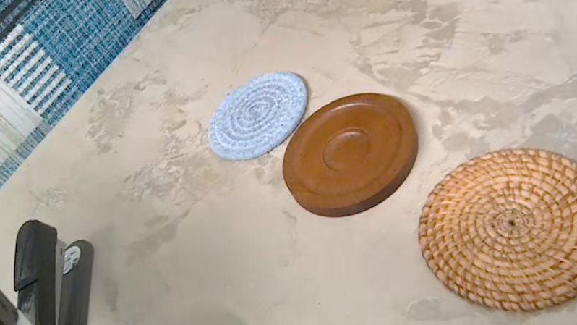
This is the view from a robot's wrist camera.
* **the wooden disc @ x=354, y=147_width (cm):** 10.7
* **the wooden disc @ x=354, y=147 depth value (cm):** 39.1
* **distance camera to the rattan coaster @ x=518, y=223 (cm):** 29.8
